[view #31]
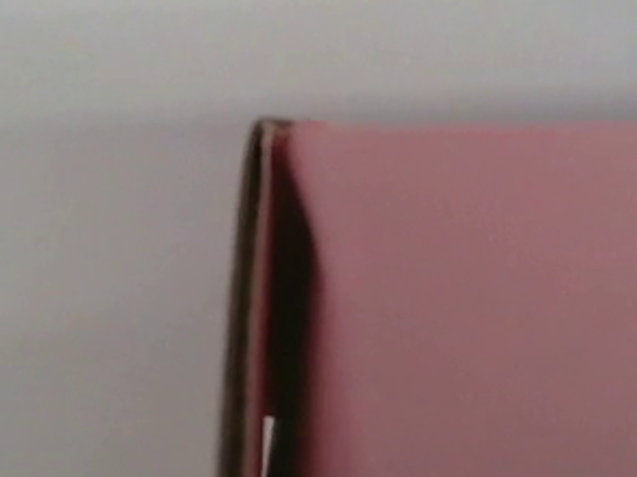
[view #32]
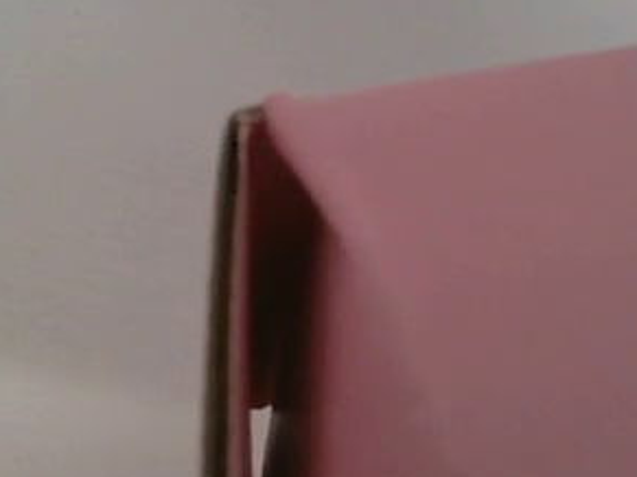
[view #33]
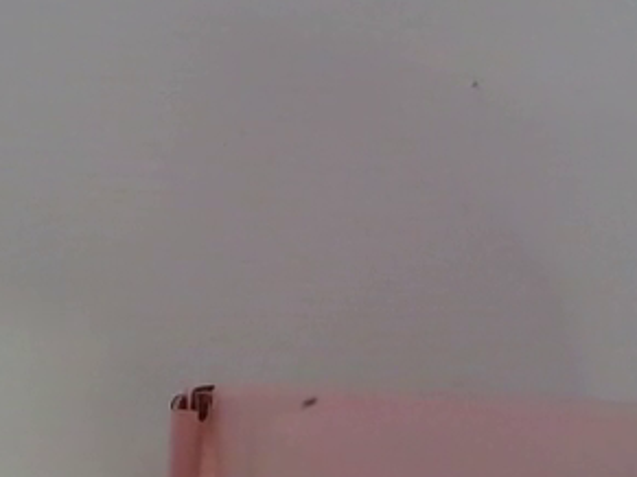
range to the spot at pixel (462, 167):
27.8 cm
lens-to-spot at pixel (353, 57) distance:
27.9 cm
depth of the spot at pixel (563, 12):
31.0 cm
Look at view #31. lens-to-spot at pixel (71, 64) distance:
22.4 cm
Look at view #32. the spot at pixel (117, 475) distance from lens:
21.2 cm
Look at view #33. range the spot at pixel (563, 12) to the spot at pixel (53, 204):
19.2 cm
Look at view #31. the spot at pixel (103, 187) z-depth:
20.9 cm
